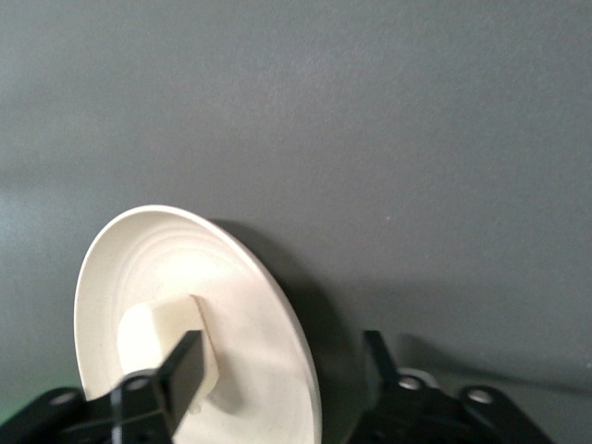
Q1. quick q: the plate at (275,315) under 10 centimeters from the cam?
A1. no

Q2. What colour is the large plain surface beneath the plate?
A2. The surface is grey.

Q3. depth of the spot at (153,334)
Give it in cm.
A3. ~19.3 centimeters

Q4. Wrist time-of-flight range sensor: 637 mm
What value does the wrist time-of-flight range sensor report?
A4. The wrist time-of-flight range sensor reports 637 mm.

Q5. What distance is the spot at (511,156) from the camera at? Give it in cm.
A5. ~13.6 centimeters

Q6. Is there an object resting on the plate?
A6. Yes, a pale, blocky object is resting on the plate.

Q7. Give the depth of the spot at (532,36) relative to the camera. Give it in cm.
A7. ~12.9 centimeters

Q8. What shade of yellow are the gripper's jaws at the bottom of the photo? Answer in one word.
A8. Black

